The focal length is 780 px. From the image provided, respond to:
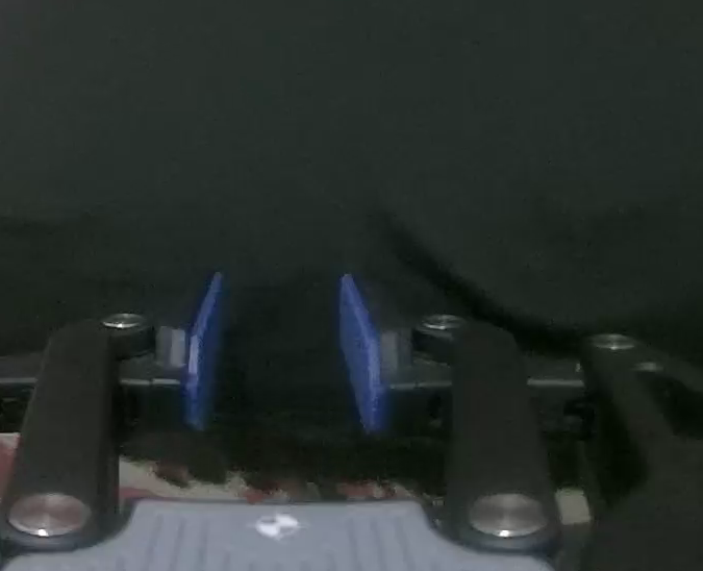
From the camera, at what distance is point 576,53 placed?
181 mm

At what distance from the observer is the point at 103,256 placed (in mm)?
193

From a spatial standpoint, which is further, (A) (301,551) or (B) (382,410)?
(B) (382,410)

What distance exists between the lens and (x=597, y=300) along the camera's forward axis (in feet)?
0.50

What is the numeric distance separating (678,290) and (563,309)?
0.078 feet

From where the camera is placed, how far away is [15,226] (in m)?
0.20

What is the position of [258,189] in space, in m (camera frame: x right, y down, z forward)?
(-0.022, -0.023, 0.186)

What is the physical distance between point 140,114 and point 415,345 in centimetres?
14.0

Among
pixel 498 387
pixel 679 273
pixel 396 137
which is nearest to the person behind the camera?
pixel 498 387

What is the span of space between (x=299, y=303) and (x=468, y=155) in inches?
1.98

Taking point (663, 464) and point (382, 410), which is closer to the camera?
point (663, 464)

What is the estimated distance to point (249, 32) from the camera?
220 mm

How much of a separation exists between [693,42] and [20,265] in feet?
0.61

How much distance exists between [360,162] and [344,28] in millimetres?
52

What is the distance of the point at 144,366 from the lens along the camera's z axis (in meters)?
0.09

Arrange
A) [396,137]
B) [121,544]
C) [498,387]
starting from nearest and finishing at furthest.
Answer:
[121,544] < [498,387] < [396,137]

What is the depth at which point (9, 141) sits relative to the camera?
221 mm

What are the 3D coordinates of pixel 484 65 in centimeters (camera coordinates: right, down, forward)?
(3.4, -5.4, 18.8)

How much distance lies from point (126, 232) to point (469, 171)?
0.09 metres

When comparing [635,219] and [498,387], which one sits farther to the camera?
[635,219]

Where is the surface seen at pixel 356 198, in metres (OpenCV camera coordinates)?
(0.001, -0.020, 0.177)

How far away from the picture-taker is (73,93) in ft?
0.74

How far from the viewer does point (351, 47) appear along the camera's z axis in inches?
8.05
